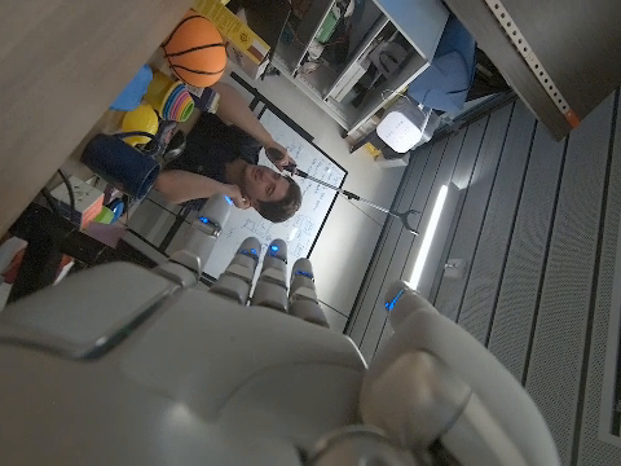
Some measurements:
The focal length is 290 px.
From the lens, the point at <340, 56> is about 81.3 in away.
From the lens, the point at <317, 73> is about 86.5 in away.
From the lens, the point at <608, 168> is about 46.9 in away.
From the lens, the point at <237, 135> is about 46.5 in away.
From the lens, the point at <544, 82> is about 49.4 in away.
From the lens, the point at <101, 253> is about 16.6 in away.
